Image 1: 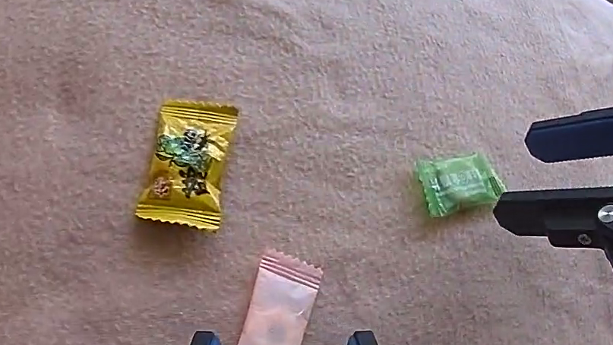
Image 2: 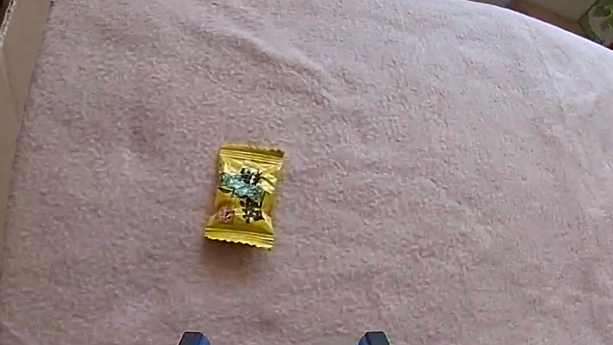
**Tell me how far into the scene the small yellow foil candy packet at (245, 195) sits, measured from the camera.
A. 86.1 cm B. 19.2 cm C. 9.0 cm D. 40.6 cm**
B

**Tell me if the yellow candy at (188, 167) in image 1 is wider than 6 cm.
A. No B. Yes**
A

